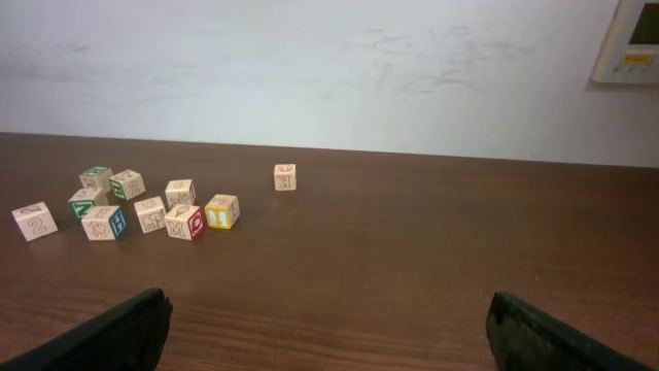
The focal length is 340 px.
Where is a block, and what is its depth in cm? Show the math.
Pixel: (33, 216)
Opposite edges: (29, 206), (40, 236)
Size in the image = √((40 - 29)² + (236 - 206)²) = 32 px
True size ≈ 3.8 cm
Depth = focal length · true size / size in the image = 340 · 3.8 / 32 = 40.4 cm
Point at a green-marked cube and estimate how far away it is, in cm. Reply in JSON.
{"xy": [90, 197], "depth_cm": 42.3}
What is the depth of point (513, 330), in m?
0.082
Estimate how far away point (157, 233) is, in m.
0.406
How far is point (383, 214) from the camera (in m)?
0.444
